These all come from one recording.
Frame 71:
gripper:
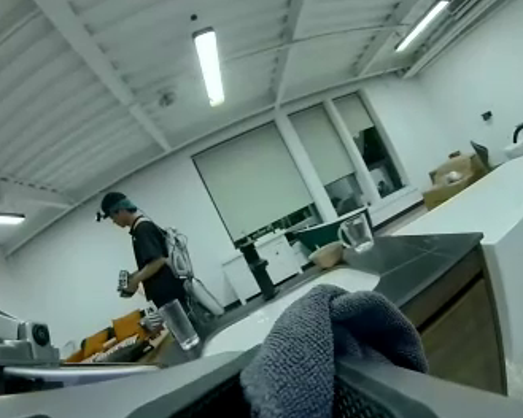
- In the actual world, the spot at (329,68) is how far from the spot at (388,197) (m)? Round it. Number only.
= 2.6
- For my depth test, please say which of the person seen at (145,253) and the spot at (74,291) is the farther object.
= spot at (74,291)
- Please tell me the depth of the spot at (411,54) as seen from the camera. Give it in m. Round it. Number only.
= 3.9
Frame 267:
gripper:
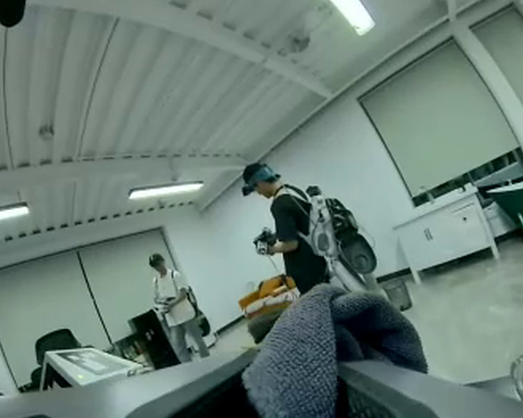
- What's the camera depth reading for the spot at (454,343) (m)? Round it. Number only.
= 1.1
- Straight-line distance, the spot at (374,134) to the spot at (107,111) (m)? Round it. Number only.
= 3.2
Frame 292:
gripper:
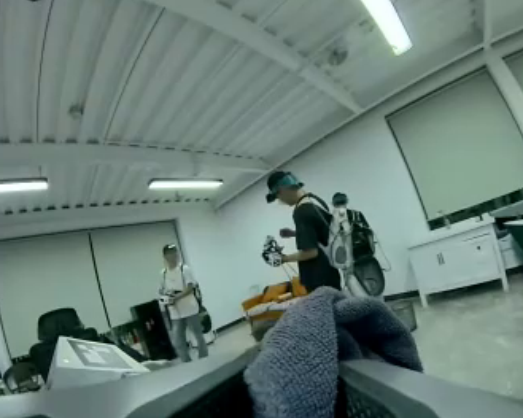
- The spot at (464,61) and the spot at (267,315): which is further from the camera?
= spot at (267,315)
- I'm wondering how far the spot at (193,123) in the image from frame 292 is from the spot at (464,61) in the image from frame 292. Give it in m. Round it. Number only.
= 3.6
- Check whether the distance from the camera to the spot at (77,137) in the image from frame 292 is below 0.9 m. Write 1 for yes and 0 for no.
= 0
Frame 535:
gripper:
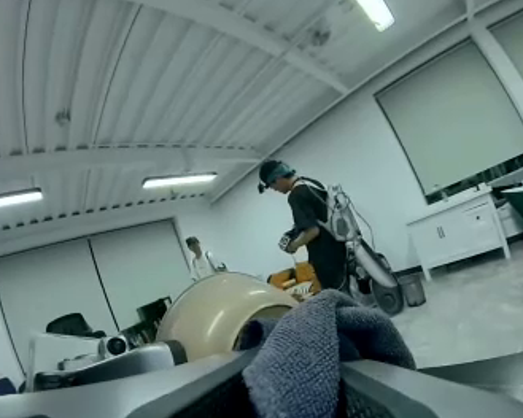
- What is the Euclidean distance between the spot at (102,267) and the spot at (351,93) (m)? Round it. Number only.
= 4.9
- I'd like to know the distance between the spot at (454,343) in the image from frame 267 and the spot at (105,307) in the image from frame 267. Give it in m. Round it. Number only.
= 4.7
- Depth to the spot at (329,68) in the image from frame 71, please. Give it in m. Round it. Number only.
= 3.9
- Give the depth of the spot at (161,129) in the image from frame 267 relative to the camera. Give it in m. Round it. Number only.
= 2.7
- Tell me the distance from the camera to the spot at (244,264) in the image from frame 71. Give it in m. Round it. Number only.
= 3.3
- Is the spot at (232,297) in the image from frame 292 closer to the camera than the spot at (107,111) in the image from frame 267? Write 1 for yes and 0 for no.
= 0
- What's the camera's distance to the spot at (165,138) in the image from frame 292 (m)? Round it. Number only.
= 2.9
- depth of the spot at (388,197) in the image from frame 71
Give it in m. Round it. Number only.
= 4.1
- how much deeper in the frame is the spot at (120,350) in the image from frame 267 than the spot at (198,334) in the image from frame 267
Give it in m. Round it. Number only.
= 0.5
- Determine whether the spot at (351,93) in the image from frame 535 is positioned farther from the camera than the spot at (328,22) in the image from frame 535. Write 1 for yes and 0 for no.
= 1
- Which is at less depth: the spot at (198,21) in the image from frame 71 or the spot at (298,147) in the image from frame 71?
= spot at (198,21) in the image from frame 71
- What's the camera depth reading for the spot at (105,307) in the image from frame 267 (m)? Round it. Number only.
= 3.6
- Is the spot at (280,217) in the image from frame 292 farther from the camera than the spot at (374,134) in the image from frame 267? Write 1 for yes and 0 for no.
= 1
